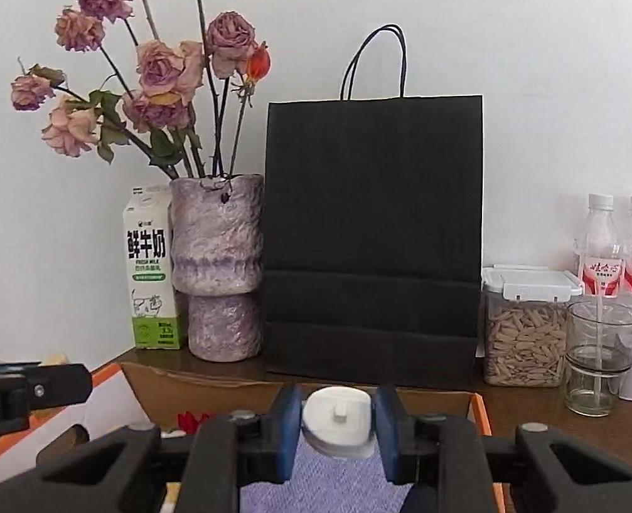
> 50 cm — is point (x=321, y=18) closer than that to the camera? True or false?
false
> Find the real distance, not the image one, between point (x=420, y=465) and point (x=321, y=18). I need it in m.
0.642 m
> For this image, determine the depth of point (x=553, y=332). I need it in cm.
47.6 cm
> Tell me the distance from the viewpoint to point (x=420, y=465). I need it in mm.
88 mm
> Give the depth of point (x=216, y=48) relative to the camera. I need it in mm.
462 mm
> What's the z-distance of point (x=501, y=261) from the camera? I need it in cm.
58.9 cm
